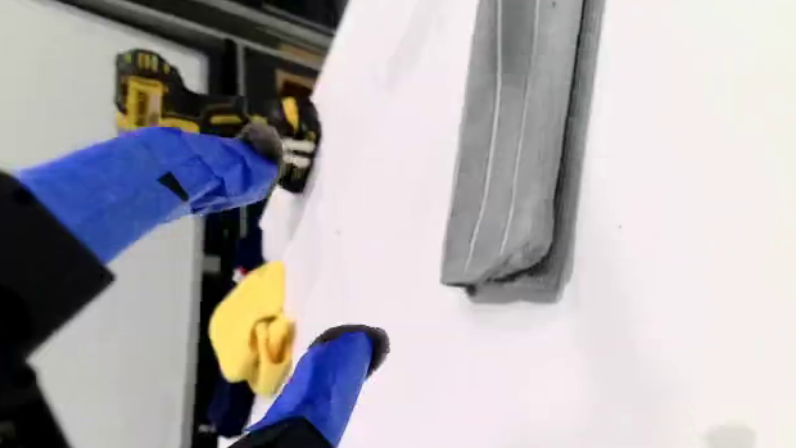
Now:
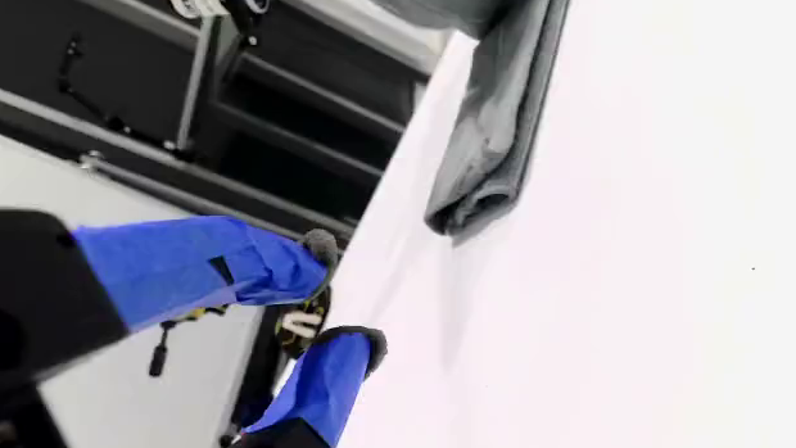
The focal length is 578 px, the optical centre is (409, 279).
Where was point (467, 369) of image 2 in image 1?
[587, 197]
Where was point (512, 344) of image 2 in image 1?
[659, 169]
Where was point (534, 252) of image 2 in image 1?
[677, 60]
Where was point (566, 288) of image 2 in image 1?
[741, 102]
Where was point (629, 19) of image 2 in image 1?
out of view
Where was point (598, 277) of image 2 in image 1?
out of view
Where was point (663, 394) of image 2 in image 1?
out of view
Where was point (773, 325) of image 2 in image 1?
out of view
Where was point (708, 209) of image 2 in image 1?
out of view
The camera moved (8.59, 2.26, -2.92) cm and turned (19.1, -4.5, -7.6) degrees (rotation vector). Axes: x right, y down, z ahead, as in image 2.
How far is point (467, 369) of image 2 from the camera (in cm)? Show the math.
Match in image 1: (587, 197)
Lens distortion: small
Without the rotation = (587, 197) rotated by (-19.1, 4.5, 7.6) degrees = (638, 420)
Shift in x = 638 − 467 = 171 px
Pixels from centre = 638 − 409 = 229 px
Depth = (focal length × move right − pixels from centre × move ahead) ÷ shift = (578 × 8.59 − 229 × (-2.92)) ÷ 171 = (4965.02 − (-668.68)) ÷ 171 = 5633.7 ÷ 171 = 32.9 cm
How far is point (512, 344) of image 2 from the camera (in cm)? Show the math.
Match in image 1: (659, 169)
Lens distortion: small
Without the rotation = (659, 169) rotated by (-19.1, 4.5, 7.6) degrees = (716, 401)
Shift in x = 716 − 512 = 204 px
Pixels from centre = 716 − 409 = 307 px
Depth = (focal length × move right − pixels from centre × move ahead) ÷ shift = (578 × 8.59 − 307 × (-2.92)) ÷ 204 = (4965.02 − (-896.44)) ÷ 204 = 5861.46 ÷ 204 = 28.7 cm
